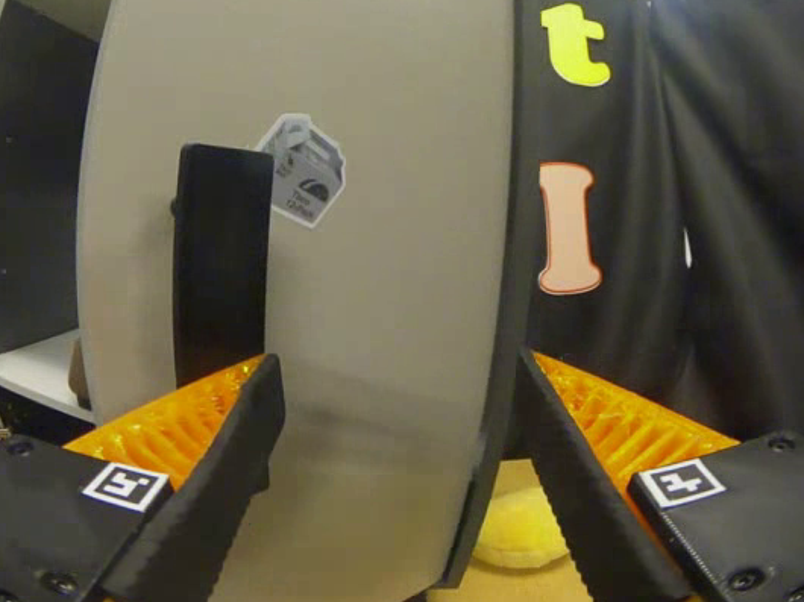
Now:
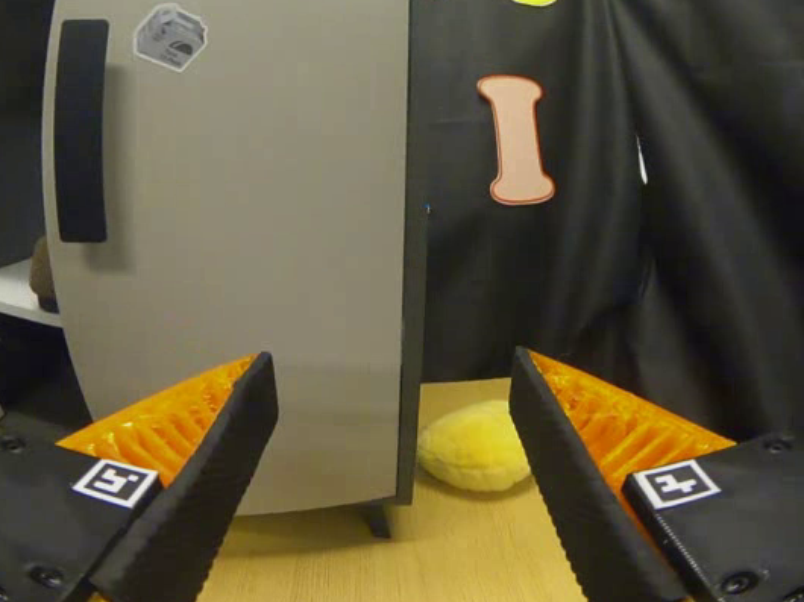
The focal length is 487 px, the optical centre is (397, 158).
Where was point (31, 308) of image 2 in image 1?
[67, 403]
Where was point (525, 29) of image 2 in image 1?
[577, 111]
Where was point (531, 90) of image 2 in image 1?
[583, 177]
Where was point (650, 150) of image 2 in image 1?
[697, 238]
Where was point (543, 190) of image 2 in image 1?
[590, 279]
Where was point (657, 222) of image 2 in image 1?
[700, 309]
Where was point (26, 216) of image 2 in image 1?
[58, 300]
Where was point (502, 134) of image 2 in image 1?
[553, 222]
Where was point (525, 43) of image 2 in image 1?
[577, 125]
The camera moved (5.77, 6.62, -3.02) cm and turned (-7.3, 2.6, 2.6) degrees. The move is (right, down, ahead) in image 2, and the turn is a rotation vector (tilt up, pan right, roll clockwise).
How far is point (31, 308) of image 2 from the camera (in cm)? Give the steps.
Match in image 1: (67, 403)
Lens distortion: too large to triangulate
Depth by eye ≈ 35.8 cm
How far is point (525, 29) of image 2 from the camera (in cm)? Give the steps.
Match in image 1: (577, 111)
Lens distortion: too large to triangulate
Depth by eye ≈ 115.0 cm
